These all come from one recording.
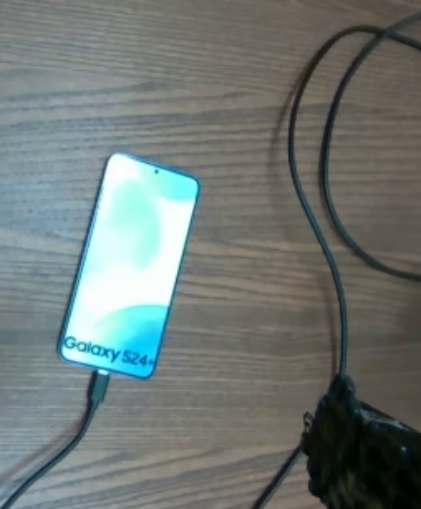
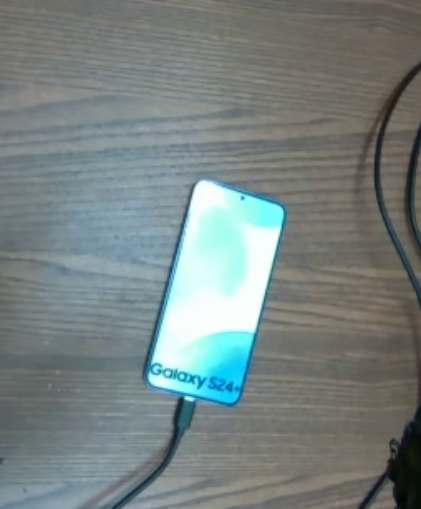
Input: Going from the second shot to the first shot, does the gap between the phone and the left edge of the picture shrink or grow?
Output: Shrink
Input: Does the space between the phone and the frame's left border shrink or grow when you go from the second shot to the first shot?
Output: Shrink
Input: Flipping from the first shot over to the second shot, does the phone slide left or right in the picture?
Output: Right
